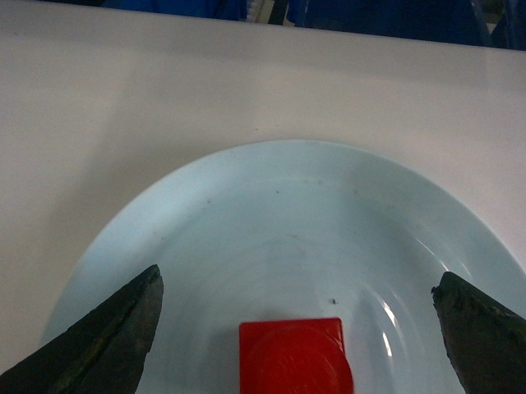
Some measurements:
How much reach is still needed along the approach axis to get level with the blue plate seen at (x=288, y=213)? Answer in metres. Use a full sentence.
In the gripper's forward direction, the gap from the tips to the blue plate seen at (x=288, y=213) measures 0.049 metres.
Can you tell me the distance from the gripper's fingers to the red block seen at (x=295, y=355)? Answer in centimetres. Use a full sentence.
The red block seen at (x=295, y=355) sits 2.6 centimetres from the gripper's fingertips.
